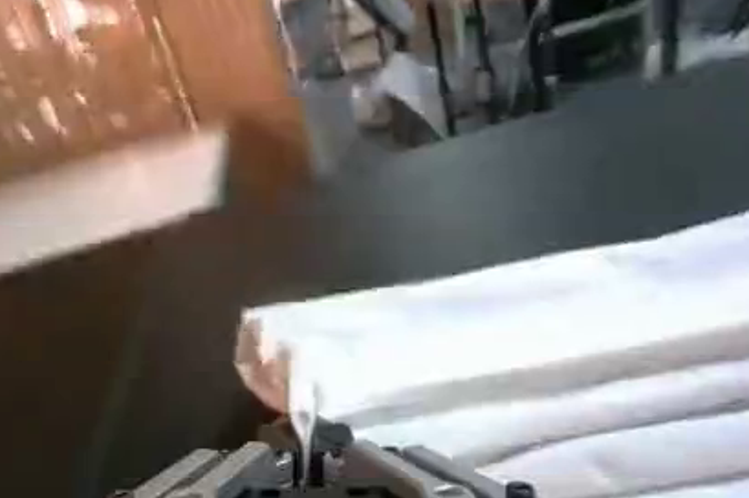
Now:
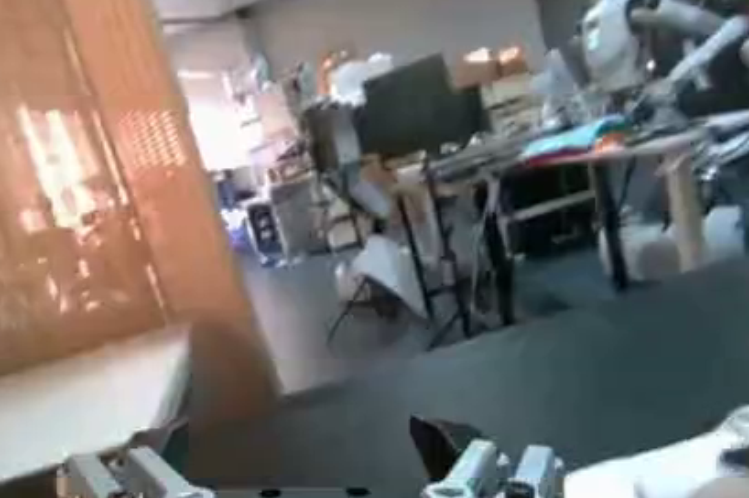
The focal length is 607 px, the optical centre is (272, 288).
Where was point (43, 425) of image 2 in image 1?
[79, 210]
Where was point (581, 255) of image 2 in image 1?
[620, 74]
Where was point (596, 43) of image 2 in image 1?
out of view
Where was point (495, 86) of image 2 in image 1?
out of view
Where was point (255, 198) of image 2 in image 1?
hidden
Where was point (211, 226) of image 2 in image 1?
out of view
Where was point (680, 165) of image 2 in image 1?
out of view
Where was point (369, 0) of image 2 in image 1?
out of view
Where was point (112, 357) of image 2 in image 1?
[141, 151]
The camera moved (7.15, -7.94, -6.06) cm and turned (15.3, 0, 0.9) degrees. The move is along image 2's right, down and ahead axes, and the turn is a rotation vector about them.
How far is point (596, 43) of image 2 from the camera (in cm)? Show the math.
Match in image 1: out of view, so can't triangulate
Depth by eye ~ 279.2 cm
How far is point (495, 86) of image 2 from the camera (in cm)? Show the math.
Match in image 1: out of view, so can't triangulate
Depth by eye ~ 703.7 cm
